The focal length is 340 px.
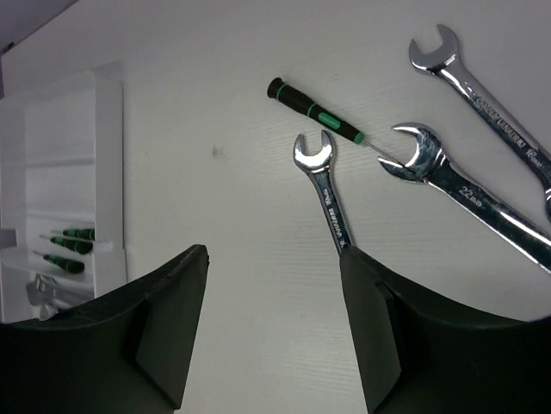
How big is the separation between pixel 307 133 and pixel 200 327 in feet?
0.778

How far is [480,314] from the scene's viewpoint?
0.073 meters

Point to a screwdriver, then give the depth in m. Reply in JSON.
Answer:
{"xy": [314, 111], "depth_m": 0.283}

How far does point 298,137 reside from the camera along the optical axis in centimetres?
30.1

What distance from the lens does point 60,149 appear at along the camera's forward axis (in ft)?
1.656

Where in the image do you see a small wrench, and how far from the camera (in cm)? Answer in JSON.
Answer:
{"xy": [325, 189], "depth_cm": 28.8}

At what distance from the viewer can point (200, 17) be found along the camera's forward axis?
0.359 m

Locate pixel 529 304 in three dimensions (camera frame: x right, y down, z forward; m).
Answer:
(0.168, 0.064, 0.219)

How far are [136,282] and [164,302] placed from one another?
1.2 centimetres

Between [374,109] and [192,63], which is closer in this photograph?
[374,109]

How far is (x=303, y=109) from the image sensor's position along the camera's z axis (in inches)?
11.37

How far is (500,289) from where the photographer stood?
0.745 ft

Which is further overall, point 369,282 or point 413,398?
point 369,282

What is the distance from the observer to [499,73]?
8.84 inches

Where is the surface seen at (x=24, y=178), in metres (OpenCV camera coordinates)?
(-0.420, -0.046, 0.567)

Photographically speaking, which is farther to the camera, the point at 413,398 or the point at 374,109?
the point at 374,109

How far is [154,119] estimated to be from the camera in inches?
15.76

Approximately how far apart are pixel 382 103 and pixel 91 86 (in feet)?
1.266

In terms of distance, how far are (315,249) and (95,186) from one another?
0.902ft
